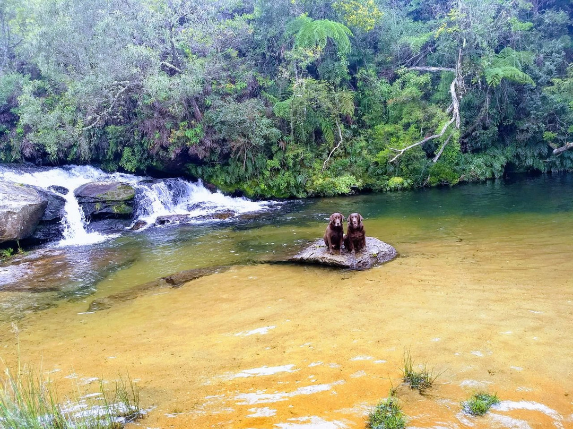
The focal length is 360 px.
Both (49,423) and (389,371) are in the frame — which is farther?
(389,371)

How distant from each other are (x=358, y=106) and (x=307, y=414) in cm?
1720

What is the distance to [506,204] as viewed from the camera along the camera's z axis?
37.4 ft

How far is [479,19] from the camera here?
15281 millimetres

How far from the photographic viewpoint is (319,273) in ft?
20.7

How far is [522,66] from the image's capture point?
16.3m

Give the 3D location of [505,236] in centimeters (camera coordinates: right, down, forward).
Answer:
(477, 47, 776)

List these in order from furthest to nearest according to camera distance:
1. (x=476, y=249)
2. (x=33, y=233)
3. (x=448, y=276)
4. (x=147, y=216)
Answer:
(x=147, y=216)
(x=33, y=233)
(x=476, y=249)
(x=448, y=276)

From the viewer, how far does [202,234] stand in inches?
412

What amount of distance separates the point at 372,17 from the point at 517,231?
14.0 meters

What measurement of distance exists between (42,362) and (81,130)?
12922 mm

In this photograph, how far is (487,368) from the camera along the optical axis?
3119 millimetres

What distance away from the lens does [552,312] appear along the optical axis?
4.05 m

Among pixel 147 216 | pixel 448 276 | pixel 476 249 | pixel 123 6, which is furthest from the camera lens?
pixel 123 6

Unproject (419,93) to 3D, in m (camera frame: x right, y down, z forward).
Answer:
(5.85, -5.31, 15.71)

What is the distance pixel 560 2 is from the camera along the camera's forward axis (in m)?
18.4

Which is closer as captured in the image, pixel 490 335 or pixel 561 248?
pixel 490 335

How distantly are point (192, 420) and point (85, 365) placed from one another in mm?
1766

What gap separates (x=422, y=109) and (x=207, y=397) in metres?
15.8

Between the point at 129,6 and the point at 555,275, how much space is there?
18.8 metres

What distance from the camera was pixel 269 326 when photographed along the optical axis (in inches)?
172

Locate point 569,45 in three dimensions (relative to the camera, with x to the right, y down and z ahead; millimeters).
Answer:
(13576, -8080, 17125)

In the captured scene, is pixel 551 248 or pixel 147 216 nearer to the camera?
pixel 551 248
